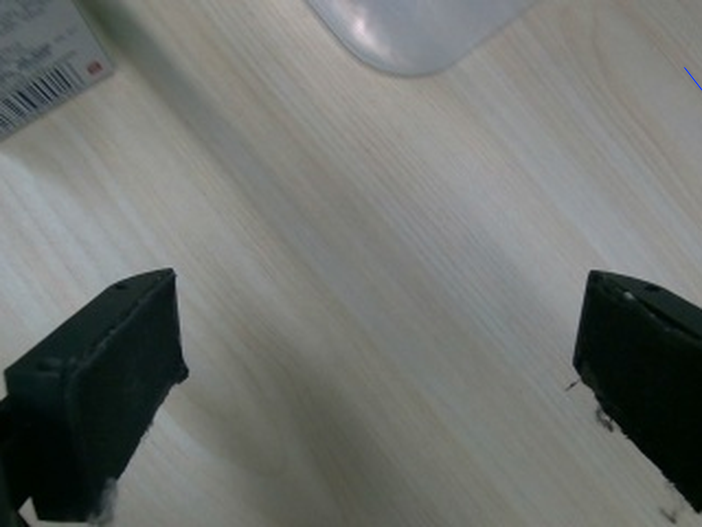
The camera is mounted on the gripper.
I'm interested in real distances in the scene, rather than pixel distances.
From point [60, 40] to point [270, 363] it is 10.8 cm.
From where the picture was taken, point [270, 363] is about 14.8 cm away.
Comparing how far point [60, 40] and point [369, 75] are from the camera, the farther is point [369, 75].
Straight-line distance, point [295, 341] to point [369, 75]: 9.5 cm.
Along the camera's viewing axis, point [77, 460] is 6.0 cm out.
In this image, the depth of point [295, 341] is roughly 15.0 cm.
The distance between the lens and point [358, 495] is 14.7 cm.
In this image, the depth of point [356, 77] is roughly 16.6 cm.
